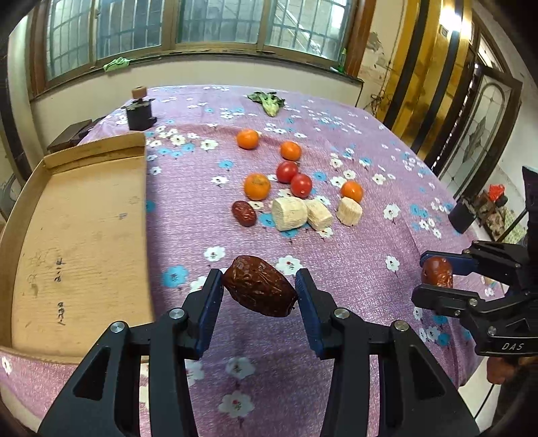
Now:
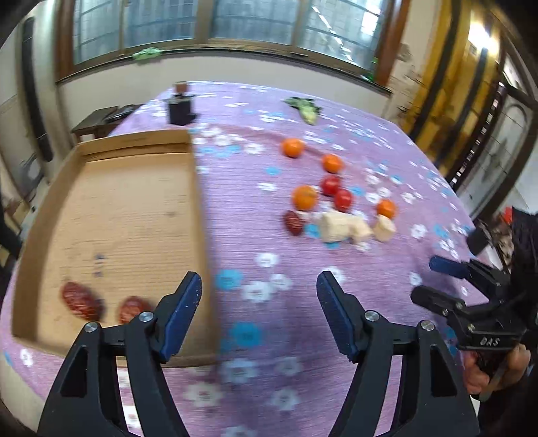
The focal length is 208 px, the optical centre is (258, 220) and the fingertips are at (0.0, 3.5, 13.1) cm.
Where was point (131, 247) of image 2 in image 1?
[86, 251]
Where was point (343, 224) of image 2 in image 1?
[298, 209]
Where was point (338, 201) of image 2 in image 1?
[294, 187]
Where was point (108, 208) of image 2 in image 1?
[68, 216]
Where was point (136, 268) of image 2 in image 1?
[89, 271]
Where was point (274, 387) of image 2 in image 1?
[224, 391]
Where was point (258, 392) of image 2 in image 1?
[206, 396]
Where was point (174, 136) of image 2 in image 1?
[127, 140]
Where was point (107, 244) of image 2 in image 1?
[65, 250]
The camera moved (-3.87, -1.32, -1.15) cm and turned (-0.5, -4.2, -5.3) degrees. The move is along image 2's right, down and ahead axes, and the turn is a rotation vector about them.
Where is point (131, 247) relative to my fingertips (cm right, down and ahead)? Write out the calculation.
Match in image 1: (86, 251)
Lens distortion: too large to triangulate
Depth ≈ 18.3 cm
Right of the camera ≈ -13.1 cm
Down from the camera ≈ 2.7 cm
Offset = (right, down, depth) − fingertips = (-13.1, 2.7, 18.3) − (0.0, 3.5, 13.1) = (-13.1, -0.8, 5.2) cm
Between the fingers? no
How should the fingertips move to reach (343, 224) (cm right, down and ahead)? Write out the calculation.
Match in image 1: (298, 209)
Lens distortion: too large to triangulate
Depth ≈ 21.9 cm
Right of the camera ≈ 9.4 cm
Down from the camera ≈ 0.5 cm
Offset = (right, down, depth) − fingertips = (9.4, 0.5, 21.9) − (0.0, 3.5, 13.1) = (9.4, -3.0, 8.8) cm
Between the fingers? no
